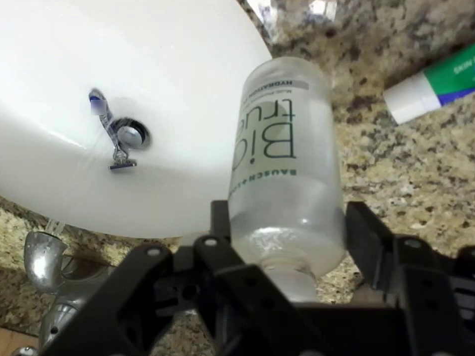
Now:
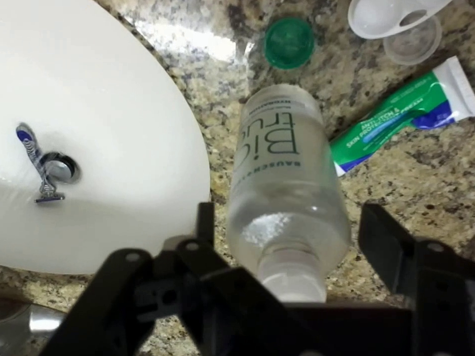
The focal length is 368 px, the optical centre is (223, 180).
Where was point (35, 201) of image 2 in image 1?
[109, 168]
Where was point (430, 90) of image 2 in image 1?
out of view
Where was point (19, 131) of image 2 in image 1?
[92, 97]
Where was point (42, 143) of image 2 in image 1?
[113, 108]
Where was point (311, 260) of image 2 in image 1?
moved
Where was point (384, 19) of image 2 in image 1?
out of view
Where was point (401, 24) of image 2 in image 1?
out of view
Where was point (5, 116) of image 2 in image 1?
[78, 82]
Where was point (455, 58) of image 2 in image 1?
out of view
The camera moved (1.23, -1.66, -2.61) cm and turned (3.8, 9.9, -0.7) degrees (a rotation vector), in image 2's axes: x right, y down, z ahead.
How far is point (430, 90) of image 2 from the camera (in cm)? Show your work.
Match in image 1: out of view, so can't triangulate
Depth ≈ 22.5 cm
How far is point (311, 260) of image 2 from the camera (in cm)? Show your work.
Match in image 1: it moved, so can't triangulate
Depth ≈ 14.8 cm
